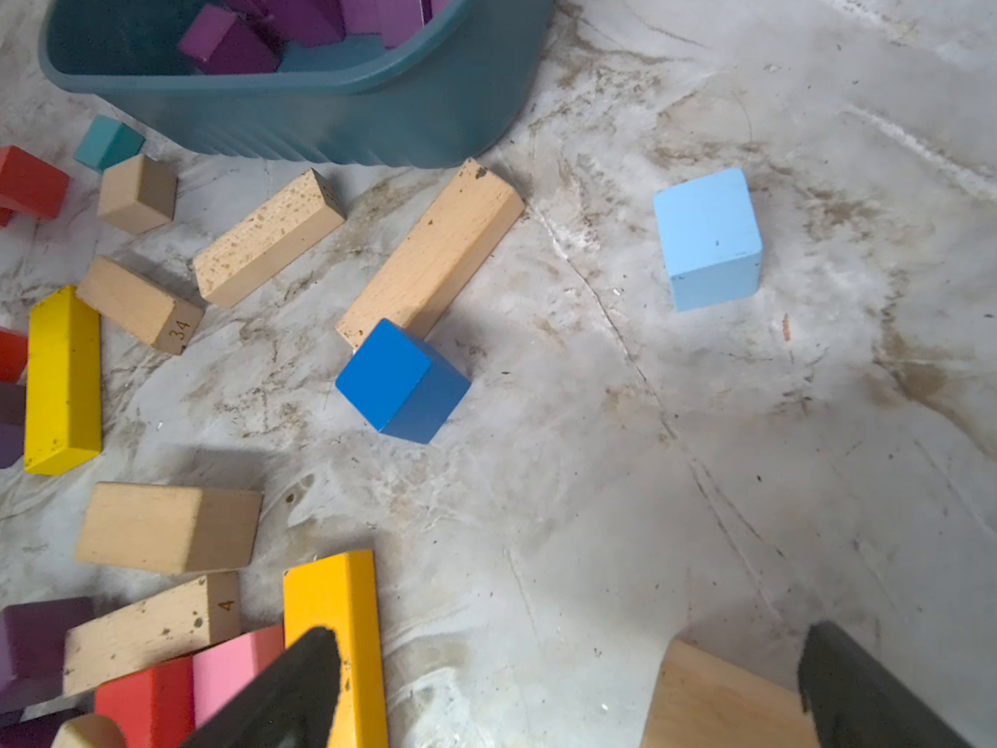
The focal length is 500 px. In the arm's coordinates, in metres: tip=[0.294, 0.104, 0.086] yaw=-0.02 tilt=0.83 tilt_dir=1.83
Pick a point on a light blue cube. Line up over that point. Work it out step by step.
Light blue cube: at (713, 249)
Spot straight below the gripper: (639, 611)
Gap right in the image ≈ 0.032 m
Gap up in the image ≈ 0.100 m
Image right, in the arm's axes = (cos(yaw), sin(yaw)) = (cos(-0.02), sin(-0.02)) = (1.000, -0.020)
Image up, in the arm's axes = (-sin(yaw), cos(yaw)) = (0.020, 1.000)
Move = gap right · image right + gap up · image up = 0.032 · (1.000, -0.020) + 0.100 · (0.020, 1.000) = (0.034, 0.099) m
Goal = tip + move = (0.294, 0.104) + (0.034, 0.099) = (0.328, 0.203) m
Length of the move = √(0.034² + 0.099²) = 0.105 m
Lined up already (within 0.02 m)? 0.105 ≥ 0.02, so no
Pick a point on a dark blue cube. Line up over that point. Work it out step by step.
Dark blue cube: at (404, 386)
Spot straight below the gripper: (639, 611)
Gap right in the image ≈ -0.073 m
Gap up in the image ≈ 0.068 m
Image right, in the arm's axes = (cos(yaw), sin(yaw)) = (cos(-0.02), sin(-0.02)) = (1.000, -0.020)
Image up, in the arm's axes = (-sin(yaw), cos(yaw)) = (0.020, 1.000)
Move = gap right · image right + gap up · image up = -0.073 · (1.000, -0.020) + 0.068 · (0.020, 1.000) = (-0.072, 0.069) m
Goal = tip + move = (0.294, 0.104) + (-0.072, 0.069) = (0.222, 0.173) m
Length of the move = √((-0.072)² + 0.069²) = 0.100 m
Lined up already (within 0.02 m)? 0.100 ≥ 0.02, so no
